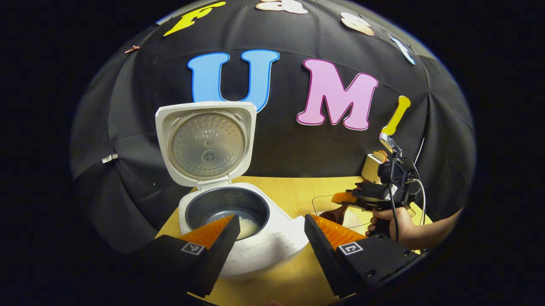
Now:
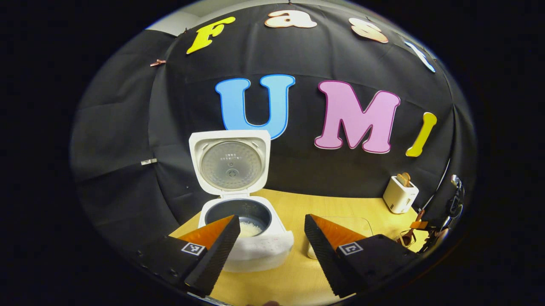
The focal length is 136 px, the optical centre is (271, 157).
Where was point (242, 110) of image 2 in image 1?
[216, 86]
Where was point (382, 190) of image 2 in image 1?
[360, 168]
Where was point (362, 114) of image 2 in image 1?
[344, 92]
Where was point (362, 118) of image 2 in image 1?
[344, 96]
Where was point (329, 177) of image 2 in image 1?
[310, 156]
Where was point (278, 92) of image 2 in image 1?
[260, 66]
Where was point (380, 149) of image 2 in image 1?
[360, 126]
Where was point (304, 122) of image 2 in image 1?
[286, 97]
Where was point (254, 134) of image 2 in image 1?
[237, 104]
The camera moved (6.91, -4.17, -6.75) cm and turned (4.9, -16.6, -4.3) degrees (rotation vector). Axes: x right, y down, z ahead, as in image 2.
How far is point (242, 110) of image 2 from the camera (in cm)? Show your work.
Match in image 1: (216, 86)
Lens distortion: too large to triangulate
Estimated depth ~ 51.7 cm
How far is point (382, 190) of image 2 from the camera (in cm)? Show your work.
Match in image 1: (360, 168)
Lens distortion: too large to triangulate
Estimated depth ~ 56.0 cm
